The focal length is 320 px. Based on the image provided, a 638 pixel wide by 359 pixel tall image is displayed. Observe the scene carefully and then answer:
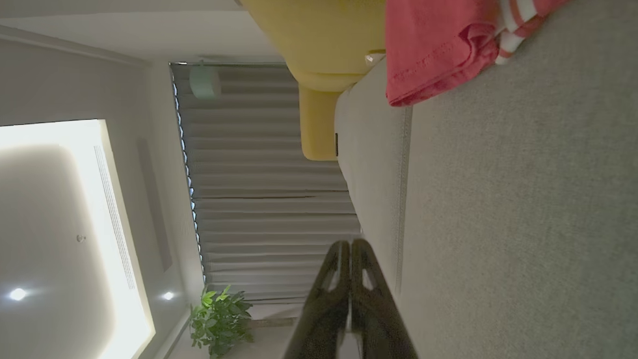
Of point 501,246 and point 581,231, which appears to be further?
point 501,246

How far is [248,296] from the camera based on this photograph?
425.7 centimetres

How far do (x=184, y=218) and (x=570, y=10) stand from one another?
164.93 inches

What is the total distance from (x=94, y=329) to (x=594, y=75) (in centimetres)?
309.8

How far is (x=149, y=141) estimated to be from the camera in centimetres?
360.6

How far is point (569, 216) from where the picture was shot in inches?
5.26

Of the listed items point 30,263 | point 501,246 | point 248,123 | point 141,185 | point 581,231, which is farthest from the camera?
point 248,123

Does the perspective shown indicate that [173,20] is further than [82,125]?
No

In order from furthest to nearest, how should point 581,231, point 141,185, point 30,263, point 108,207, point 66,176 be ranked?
point 141,185 > point 108,207 > point 66,176 > point 30,263 > point 581,231

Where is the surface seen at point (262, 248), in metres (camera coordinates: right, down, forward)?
(-0.734, 0.893, 4.138)

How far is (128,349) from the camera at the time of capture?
2720 millimetres

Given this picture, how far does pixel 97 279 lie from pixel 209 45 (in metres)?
2.014

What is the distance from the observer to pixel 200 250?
162.27 inches

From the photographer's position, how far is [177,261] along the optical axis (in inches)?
157.05

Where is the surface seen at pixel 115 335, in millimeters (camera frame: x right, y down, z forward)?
(-1691, 1292, 2600)

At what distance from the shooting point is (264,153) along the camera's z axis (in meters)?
3.888

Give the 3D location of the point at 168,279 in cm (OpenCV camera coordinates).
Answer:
(-175.2, 116.3, 372.9)

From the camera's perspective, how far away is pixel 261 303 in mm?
4241

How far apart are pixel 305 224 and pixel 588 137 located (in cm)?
400.1

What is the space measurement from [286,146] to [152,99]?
1455 millimetres

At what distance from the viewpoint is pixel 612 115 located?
0.383 ft

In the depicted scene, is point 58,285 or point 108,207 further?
point 108,207

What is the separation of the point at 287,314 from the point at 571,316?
4.207 meters
